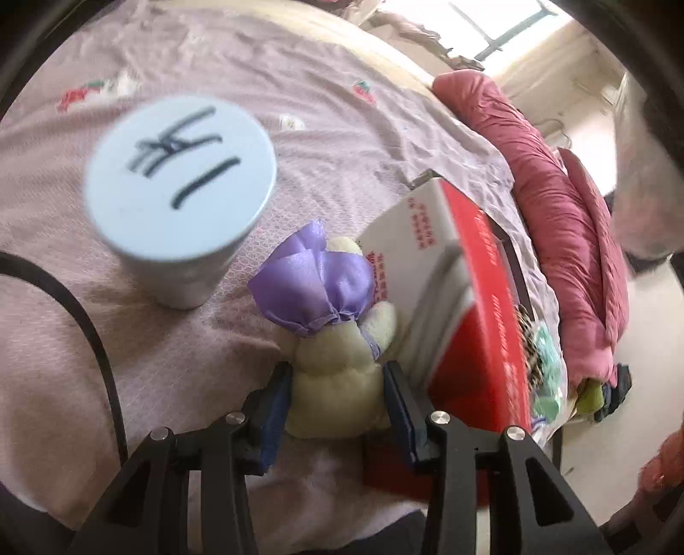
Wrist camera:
How far is the purple satin dress located at x=316, y=281 from me, looking through this camera? around 9.7 cm
Depth estimate for the spot at pixel x=302, y=370, please. around 10.3 cm
Is the pink bedsheet located at x=299, y=106 nearer the camera than the cream plush toy located at x=337, y=384 is? Yes or no? no
Okay, the spot at pixel x=302, y=459 versus the spot at pixel x=162, y=414: which one's closer to the camera? the spot at pixel x=162, y=414
How far away does the spot at pixel x=411, y=297 sit from the point where this was shot? around 10.5 cm
